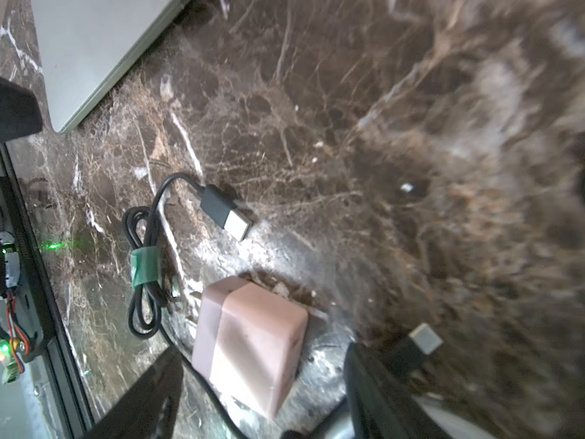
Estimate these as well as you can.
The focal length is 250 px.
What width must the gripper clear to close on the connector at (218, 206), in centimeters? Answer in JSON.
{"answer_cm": 1.5}
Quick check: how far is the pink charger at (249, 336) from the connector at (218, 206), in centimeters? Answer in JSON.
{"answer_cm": 6.2}
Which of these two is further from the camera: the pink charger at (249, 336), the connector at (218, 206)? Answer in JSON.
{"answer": "connector"}
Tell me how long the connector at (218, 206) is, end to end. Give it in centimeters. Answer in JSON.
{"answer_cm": 3.3}
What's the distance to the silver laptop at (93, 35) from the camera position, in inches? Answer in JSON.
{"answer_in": 6.9}
